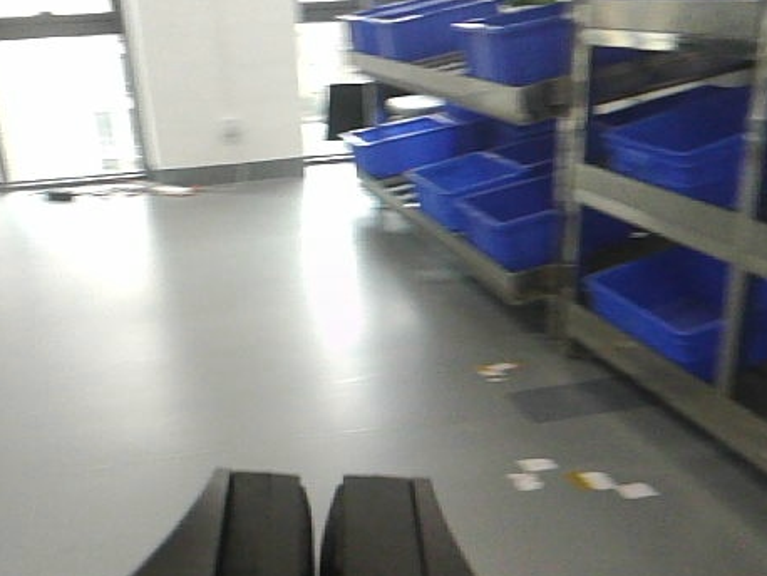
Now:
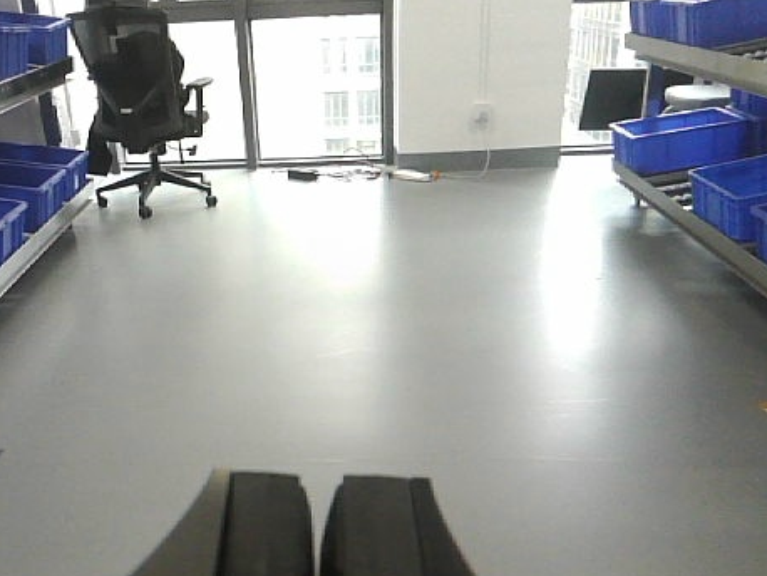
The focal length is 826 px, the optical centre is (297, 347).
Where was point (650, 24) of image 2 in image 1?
[362, 41]
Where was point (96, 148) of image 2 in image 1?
out of view
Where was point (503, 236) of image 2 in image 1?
[260, 242]
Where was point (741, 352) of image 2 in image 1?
[464, 325]
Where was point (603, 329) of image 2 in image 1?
[352, 317]
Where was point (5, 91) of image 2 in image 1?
out of view
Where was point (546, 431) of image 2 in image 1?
[308, 412]
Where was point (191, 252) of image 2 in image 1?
out of view
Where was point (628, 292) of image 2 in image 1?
[372, 283]
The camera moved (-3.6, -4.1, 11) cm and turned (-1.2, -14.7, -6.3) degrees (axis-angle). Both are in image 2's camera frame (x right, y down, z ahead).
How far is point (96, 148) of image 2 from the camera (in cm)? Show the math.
Match in image 1: out of view, so can't triangulate
Depth by eye ≈ 426.6 cm
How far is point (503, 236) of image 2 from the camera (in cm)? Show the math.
Match in image 1: (260, 242)
Lens distortion: small
With the camera's turn undone = (260, 242) rotated by (1.2, 14.7, 6.3) degrees = (488, 230)
Disparity in x = 488 − 503 = -15 px
Pixels from centre = 488 − 297 = 191 px
Depth = (focal length × move right − pixels from centre × move ahead) / disparity = (826 × (-3.6) − 191 × 11) / (-15) = (-2973.6 − 2101) / (-15) = -5074.6 / (-15) = 338.3 cm
